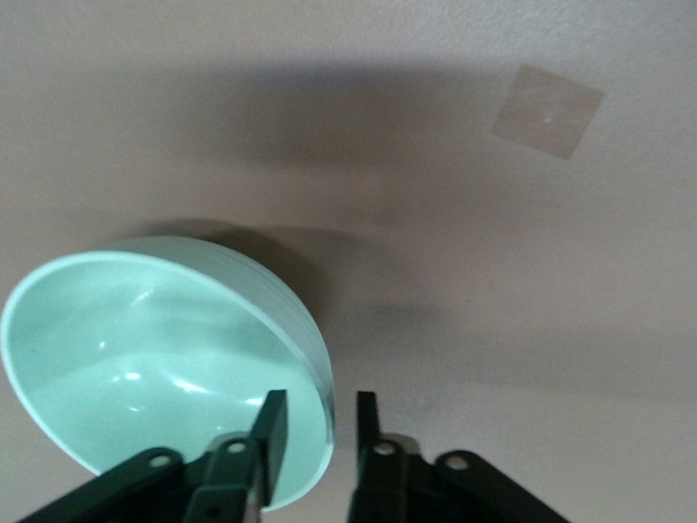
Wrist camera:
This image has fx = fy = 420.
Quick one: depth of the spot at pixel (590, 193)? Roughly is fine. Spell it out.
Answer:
Six inches.
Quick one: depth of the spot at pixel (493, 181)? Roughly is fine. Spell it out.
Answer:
Six inches.
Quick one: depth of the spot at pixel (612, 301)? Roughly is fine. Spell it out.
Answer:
Seven inches.
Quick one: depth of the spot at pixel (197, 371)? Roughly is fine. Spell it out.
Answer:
Eight inches.
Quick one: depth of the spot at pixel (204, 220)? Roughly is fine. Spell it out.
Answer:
Seven inches.
